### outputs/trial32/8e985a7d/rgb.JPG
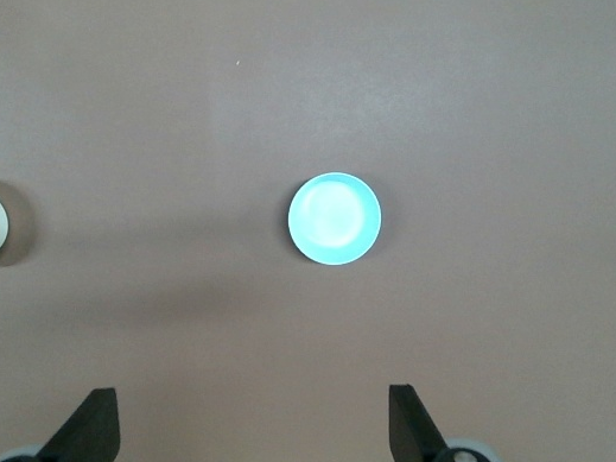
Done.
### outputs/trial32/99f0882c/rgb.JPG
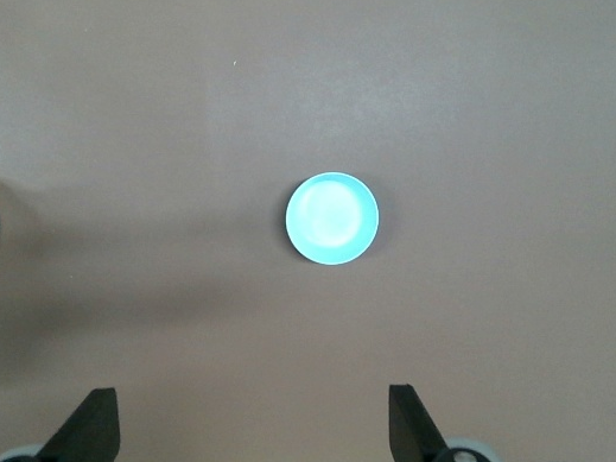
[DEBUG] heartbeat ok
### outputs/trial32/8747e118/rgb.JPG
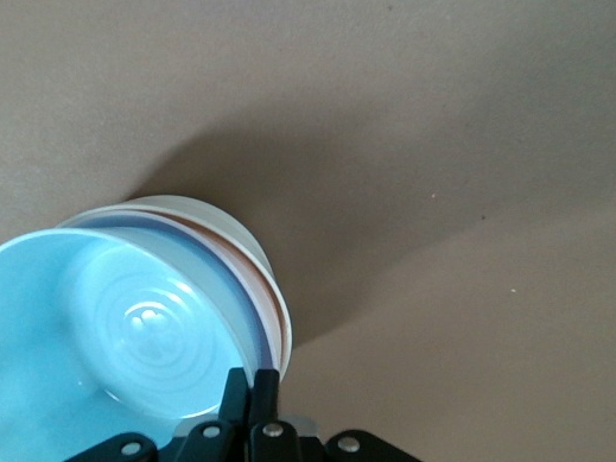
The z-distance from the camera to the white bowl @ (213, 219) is 20.1 centimetres.
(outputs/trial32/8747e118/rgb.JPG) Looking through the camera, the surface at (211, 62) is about 19.1 centimetres away.
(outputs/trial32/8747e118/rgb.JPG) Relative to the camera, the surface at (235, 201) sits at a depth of 21.4 centimetres.
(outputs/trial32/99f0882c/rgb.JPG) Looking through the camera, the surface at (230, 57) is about 58.9 centimetres away.
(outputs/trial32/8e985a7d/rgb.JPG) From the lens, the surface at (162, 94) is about 59.2 centimetres away.
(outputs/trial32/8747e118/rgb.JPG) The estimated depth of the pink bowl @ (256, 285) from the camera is 19.6 centimetres.
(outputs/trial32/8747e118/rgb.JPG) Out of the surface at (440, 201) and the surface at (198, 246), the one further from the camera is the surface at (440, 201).
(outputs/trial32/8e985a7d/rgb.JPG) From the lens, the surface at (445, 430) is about 70.3 centimetres away.
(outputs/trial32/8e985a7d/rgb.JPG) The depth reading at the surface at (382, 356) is 67.7 centimetres.
